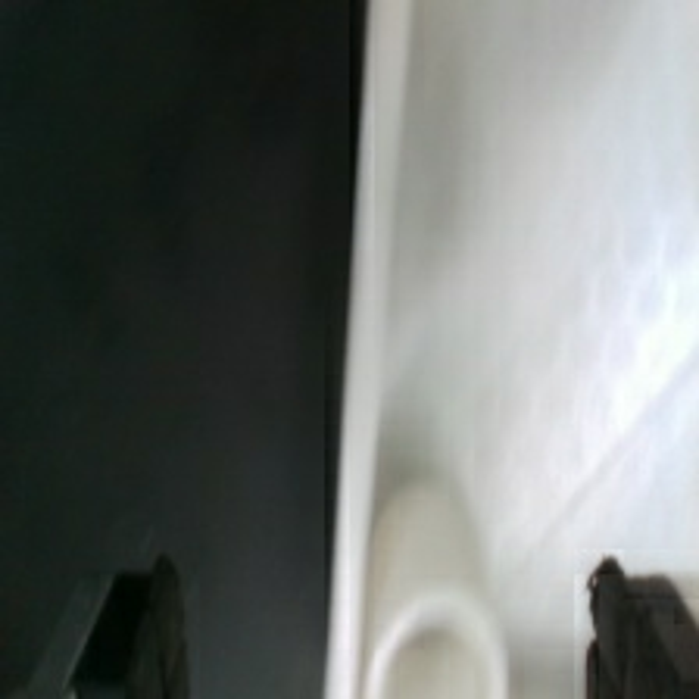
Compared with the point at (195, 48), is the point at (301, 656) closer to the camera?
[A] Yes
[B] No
B
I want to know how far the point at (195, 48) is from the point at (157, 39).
0.9 centimeters.
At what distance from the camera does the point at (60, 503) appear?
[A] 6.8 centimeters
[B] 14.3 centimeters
B
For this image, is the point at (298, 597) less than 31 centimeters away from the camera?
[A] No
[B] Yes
B
